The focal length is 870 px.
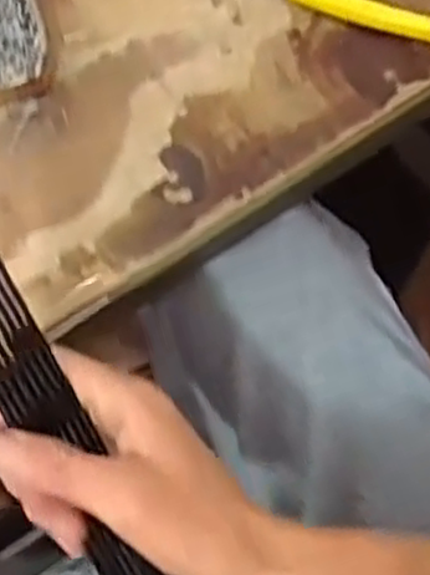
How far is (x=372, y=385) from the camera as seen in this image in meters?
0.46

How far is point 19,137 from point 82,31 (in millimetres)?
69

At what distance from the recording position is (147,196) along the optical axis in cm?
42.8

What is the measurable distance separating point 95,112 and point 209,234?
0.09 meters

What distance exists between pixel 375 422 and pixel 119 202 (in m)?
0.17

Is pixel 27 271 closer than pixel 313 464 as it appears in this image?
Yes

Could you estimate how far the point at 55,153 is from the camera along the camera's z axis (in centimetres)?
43.9

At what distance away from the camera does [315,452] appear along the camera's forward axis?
1.495ft

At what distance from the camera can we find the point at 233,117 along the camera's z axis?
440mm

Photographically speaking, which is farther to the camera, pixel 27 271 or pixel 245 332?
pixel 245 332

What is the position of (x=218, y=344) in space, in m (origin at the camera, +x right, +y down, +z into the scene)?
(0.001, 0.030, 0.474)

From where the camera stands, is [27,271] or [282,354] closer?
[27,271]

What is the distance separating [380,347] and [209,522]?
15.8 cm

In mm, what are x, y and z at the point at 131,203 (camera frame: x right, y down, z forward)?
(-42, -42, 427)

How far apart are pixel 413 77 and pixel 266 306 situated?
13.9cm

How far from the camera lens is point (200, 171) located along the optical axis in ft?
1.41

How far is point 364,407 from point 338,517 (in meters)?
0.06

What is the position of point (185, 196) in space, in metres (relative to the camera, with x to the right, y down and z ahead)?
(-0.015, -0.045, 0.426)

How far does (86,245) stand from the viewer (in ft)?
1.38

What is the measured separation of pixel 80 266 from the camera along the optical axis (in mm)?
414

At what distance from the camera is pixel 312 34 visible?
45.4cm
